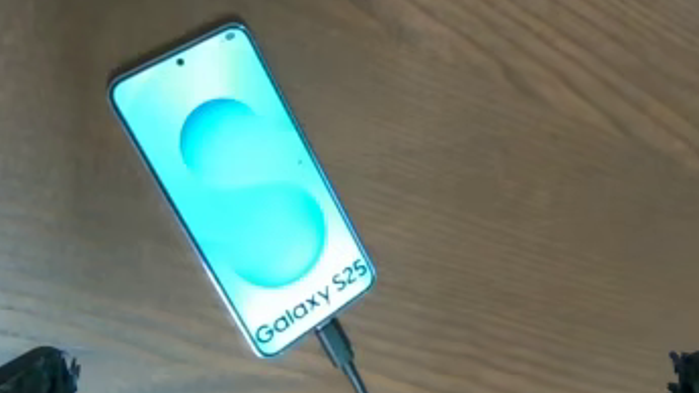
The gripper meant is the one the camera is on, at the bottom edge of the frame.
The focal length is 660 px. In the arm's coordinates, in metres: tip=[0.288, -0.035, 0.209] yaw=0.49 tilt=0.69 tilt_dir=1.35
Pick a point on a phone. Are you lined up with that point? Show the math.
Phone: pixel (199, 106)
Where the gripper would land, going straight down: (129, 253)
Error right in the image: about 0.026 m
Error up in the image: about 0.066 m
Image right, in the arm's axes = (cos(yaw), sin(yaw)) = (cos(0.49), sin(0.49)) = (0.882, 0.471)
Image up, in the arm's axes = (-sin(yaw), cos(yaw)) = (-0.471, 0.882)
Move = error right * image right + error up * image up = 0.026 * (0.882, 0.471) + 0.066 * (-0.471, 0.882) = (-0.008, 0.070) m
New position = tip + move = (0.288, -0.035) + (-0.008, 0.070) = (0.280, 0.035) m
Distance to move = sqrt((-0.008)^2 + 0.070^2) = 0.070 m
Lined up (within 0.02 m)? 0.070 >= 0.02, so no
